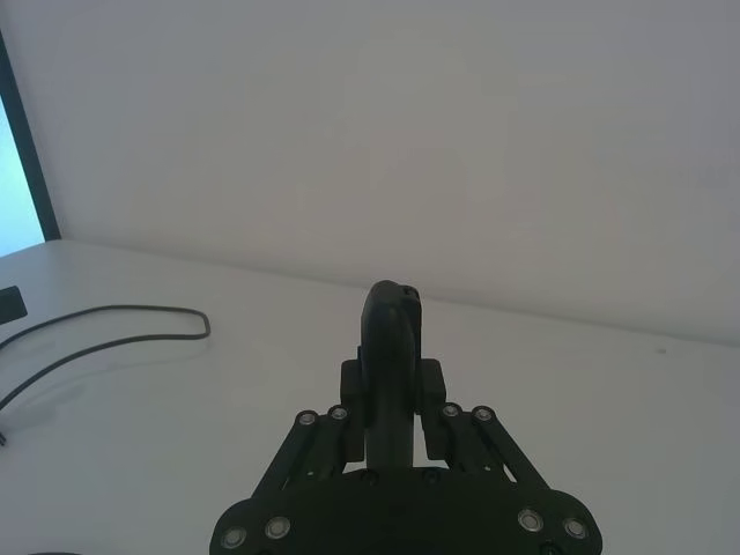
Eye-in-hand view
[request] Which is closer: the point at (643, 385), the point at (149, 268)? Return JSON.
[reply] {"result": "point at (643, 385)"}
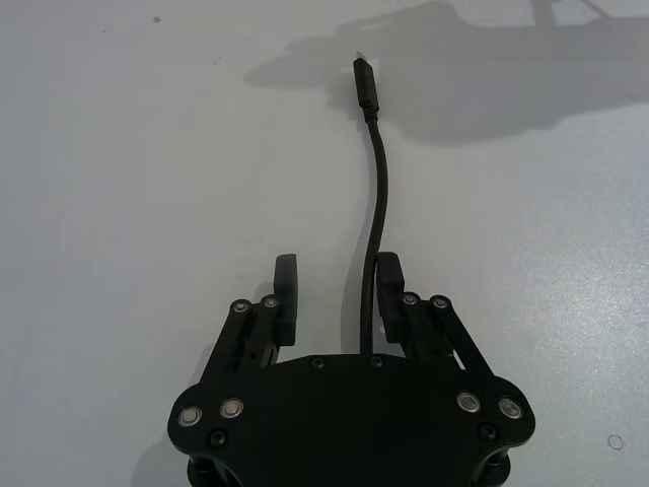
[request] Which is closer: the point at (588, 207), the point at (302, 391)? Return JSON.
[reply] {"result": "point at (302, 391)"}
